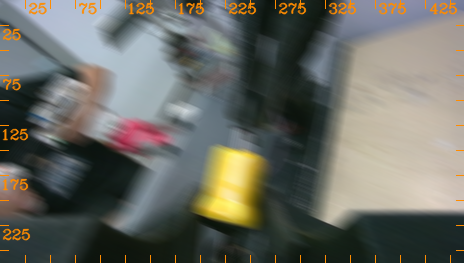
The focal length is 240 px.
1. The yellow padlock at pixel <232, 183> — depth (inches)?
4.5 inches.
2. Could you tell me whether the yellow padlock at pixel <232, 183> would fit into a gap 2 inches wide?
yes
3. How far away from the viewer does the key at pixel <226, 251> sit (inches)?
It's 4.5 inches away.
